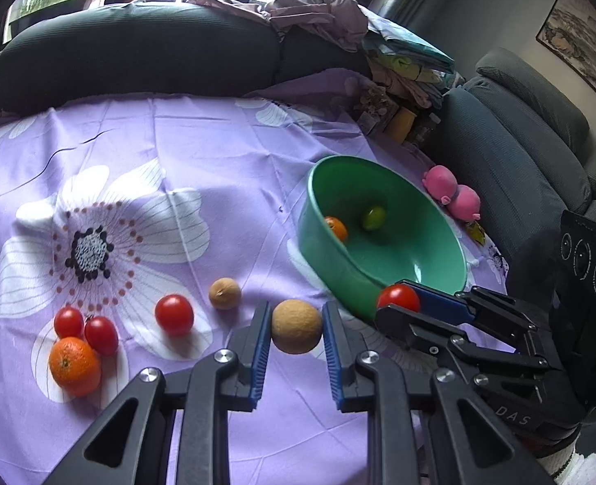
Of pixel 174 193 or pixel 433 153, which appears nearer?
pixel 174 193

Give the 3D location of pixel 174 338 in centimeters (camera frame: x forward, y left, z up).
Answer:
(17.0, 9.7, -7.5)

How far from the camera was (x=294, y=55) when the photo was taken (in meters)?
0.49

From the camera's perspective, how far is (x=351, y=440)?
5.52 inches

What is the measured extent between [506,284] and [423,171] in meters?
0.40

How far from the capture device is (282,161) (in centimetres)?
33.9

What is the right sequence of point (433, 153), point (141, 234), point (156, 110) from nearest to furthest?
point (141, 234), point (156, 110), point (433, 153)

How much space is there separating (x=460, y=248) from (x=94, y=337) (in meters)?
0.37

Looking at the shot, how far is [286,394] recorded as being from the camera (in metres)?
0.17

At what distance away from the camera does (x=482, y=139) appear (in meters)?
0.60

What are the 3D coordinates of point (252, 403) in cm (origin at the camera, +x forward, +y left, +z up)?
(6.7, 1.4, -5.0)

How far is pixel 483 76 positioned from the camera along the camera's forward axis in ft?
2.17

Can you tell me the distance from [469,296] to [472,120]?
808mm

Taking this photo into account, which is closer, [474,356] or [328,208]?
[474,356]

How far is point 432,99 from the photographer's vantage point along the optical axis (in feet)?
2.09

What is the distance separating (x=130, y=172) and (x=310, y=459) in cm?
32.0

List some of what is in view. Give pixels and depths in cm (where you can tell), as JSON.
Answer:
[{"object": "dark cushion", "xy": [136, 56]}, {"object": "dark sofa", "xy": [525, 142]}, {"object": "pink toy", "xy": [453, 191], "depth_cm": 52.7}, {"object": "tan round fruit", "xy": [296, 326], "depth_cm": 10.7}, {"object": "orange", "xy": [75, 366]}, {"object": "purple flowered cloth", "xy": [202, 150], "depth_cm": 31.5}]

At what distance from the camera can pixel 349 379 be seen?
73 mm
